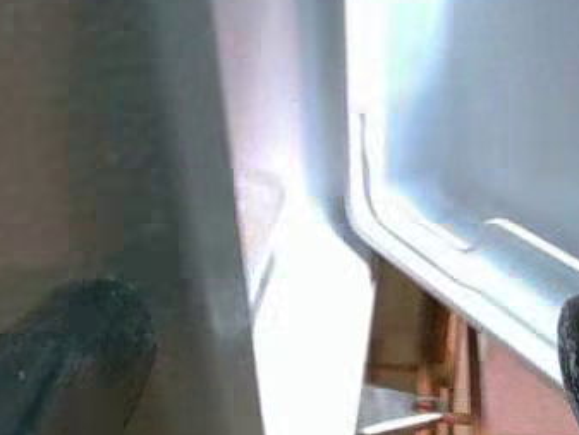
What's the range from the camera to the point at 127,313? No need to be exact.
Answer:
9 centimetres
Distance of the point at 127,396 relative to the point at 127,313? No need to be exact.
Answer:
1 centimetre
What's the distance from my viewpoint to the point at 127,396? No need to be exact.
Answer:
9 centimetres
